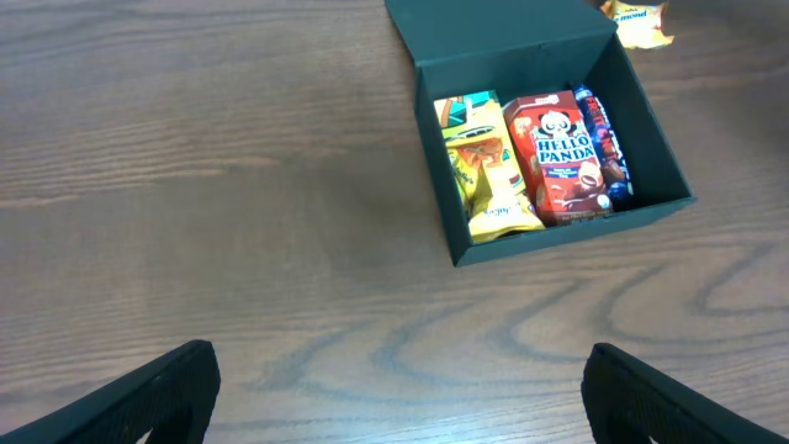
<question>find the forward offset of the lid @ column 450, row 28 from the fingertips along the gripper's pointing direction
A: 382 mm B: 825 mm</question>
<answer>A: 382 mm</answer>
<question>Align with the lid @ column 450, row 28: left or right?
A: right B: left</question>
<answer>A: right</answer>
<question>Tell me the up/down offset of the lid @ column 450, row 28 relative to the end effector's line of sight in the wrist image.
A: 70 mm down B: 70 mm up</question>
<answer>B: 70 mm up</answer>
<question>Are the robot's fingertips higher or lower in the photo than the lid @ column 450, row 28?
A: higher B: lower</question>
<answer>B: lower</answer>
